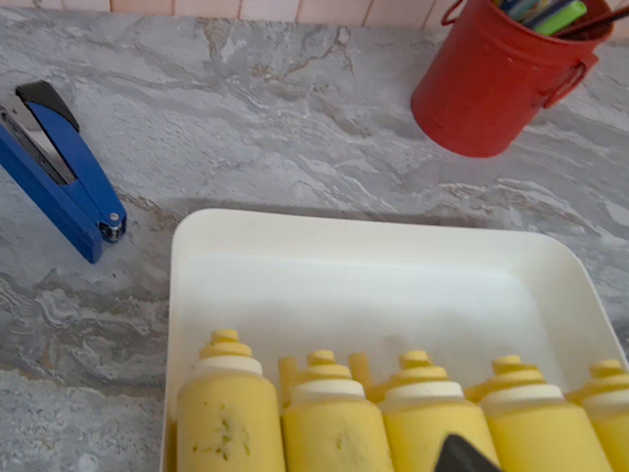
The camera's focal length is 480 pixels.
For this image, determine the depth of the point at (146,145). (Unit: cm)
35 cm
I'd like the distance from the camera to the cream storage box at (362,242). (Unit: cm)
34 cm
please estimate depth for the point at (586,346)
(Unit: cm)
35 cm
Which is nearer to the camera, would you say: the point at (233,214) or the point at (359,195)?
the point at (233,214)
